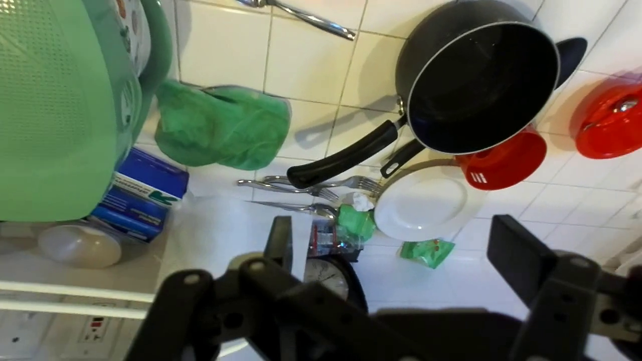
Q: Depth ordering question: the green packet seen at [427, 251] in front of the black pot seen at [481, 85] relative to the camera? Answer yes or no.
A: no
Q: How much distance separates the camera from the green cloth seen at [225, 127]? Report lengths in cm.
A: ~54cm
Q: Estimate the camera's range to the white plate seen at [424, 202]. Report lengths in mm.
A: ~689mm
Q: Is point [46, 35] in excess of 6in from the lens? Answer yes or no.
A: yes
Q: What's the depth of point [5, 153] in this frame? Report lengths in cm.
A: ~29cm
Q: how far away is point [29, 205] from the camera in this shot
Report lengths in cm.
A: ~33cm
